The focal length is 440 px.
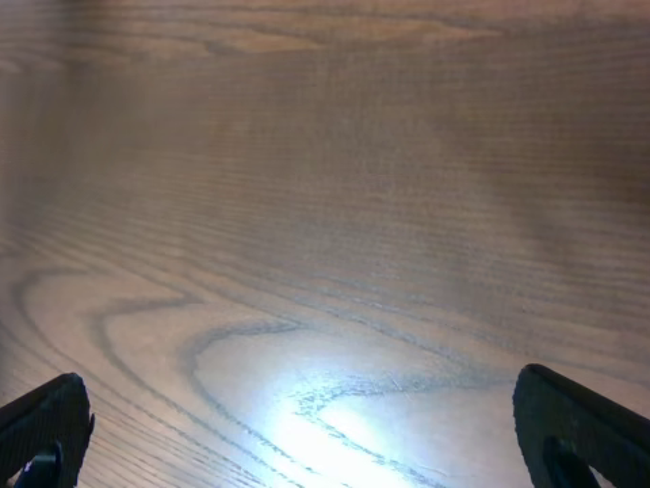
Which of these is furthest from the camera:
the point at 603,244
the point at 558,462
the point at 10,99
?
the point at 10,99

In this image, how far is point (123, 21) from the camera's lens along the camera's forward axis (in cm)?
37.3

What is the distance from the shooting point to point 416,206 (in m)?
0.250

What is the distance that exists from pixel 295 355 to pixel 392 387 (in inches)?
2.36

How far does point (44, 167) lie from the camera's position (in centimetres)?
39.0

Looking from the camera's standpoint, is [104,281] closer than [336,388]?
No

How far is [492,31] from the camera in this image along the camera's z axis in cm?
24.7

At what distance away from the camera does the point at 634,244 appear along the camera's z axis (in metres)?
0.209

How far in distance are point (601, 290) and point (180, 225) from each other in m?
0.258

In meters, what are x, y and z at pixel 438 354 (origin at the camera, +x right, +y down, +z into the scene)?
(0.059, 0.058, 0.235)

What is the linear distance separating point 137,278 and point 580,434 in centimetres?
31.1

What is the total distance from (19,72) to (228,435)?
0.423m

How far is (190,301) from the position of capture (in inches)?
11.92

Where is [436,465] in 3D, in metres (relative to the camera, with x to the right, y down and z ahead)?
(0.056, 0.113, 0.228)

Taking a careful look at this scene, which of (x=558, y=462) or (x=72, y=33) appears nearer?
(x=558, y=462)

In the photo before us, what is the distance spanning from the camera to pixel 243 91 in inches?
12.17

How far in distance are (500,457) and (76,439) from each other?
197 mm

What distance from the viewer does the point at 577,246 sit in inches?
8.58

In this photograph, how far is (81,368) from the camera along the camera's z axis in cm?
33.5

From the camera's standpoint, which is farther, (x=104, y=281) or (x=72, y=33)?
(x=72, y=33)

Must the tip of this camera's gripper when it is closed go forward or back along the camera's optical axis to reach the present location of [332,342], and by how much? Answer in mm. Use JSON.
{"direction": "forward", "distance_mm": 164}

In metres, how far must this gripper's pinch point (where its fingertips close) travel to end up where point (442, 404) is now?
0.160

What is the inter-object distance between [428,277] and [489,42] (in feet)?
0.436

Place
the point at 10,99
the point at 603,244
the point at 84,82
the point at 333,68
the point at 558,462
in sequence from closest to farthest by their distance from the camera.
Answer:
the point at 558,462
the point at 603,244
the point at 333,68
the point at 84,82
the point at 10,99

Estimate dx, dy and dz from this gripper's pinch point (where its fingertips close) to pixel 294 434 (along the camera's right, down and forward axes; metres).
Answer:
(-0.011, 0.078, 0.165)

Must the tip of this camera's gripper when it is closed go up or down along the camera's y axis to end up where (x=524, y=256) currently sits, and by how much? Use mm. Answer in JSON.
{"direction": "up", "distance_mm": 28}

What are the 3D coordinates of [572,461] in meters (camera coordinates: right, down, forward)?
(0.039, 0.035, 0.073)
